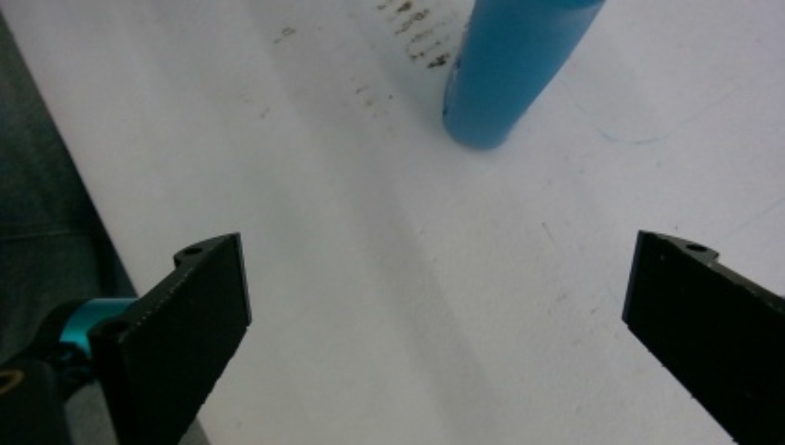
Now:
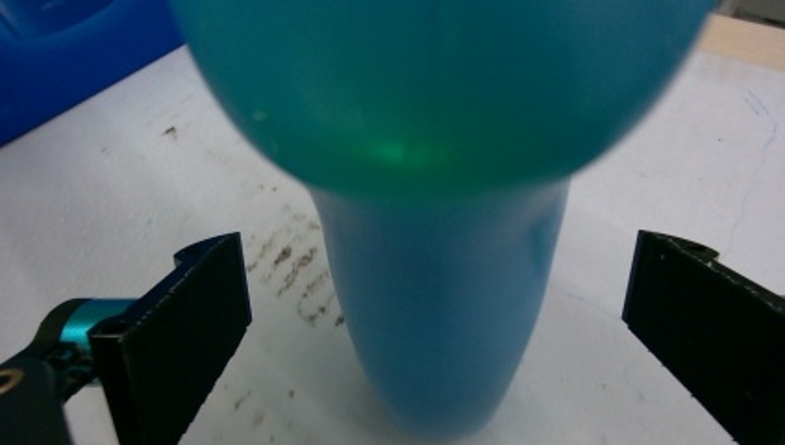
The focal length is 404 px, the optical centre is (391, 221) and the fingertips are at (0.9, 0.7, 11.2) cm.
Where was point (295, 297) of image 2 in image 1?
[406, 40]
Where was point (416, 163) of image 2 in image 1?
out of view
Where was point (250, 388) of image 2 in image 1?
[368, 84]
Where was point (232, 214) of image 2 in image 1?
out of view
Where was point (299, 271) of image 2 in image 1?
[413, 22]
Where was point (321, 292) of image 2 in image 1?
[425, 42]
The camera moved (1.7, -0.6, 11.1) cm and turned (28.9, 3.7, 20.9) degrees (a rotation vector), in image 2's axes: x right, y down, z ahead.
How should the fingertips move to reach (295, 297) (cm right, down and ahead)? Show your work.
In image 1: (406, 40)
Lens distortion: small
With the camera's turn undone = (406, 40) rotated by (-28.9, -3.7, -20.9) degrees = (355, 261)
Disparity in x = 355 − 295 = 60 px
Pixels from centre = 355 − 391 = -36 px
Depth = (focal length × move right − pixels from centre × move ahead) / disparity = (404 × 1.7 − (-36) × 11.1) / 60 = (686.8 − (-399.6)) / 60 = 1086.4 / 60 = 18.1 cm
Right of the camera = (x − centre x) × depth / focal length = (295 − 391) × 18.1 / 404 = -4.3 cm
Down from the camera = (y − centre y) × depth / focal length = (297 − 221) × 18.1 / 404 = 3.4 cm
From the fingertips = (right, down, depth) − fingertips = (-4.3, 3.4, 18.1) − (0.9, 0.7, 11.2) = (-5.2, 2.7, 6.9) cm
Between the fingers? no
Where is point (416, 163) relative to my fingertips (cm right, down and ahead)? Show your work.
In image 1: out of view, so can't triangulate
Depth by eye ≈ 13.8 cm
Right of the camera = (x − centre x) × depth / focal length = (416 − 391) × 13.8 / 404 = 0.9 cm
Down from the camera = (y − centre y) × depth / focal length = (163 − 221) × 13.8 / 404 = -2.0 cm
From the fingertips = (right, down, depth) − fingertips = (0.9, -2.0, 13.8) − (0.9, 0.7, 11.2) = (0.0, -2.7, 2.6) cm
Between the fingers? no
